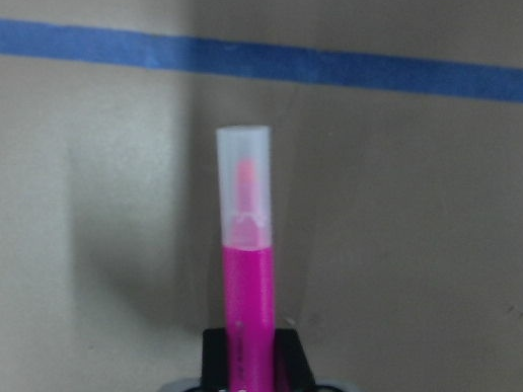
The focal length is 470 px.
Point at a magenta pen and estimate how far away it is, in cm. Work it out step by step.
Pixel: (243, 144)
Edge pixels: (224, 279), (273, 278)
Size in pixels = sqrt((273 - 224)^2 + (279 - 278)^2) = 49 px
Real size: about 1.5 cm
Distance from the camera = focal length * real size / size in pixels = 470 * 1.5 / 49 = 14.4 cm
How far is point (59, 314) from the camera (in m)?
0.164
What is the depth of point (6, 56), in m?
0.142
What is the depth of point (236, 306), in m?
0.141
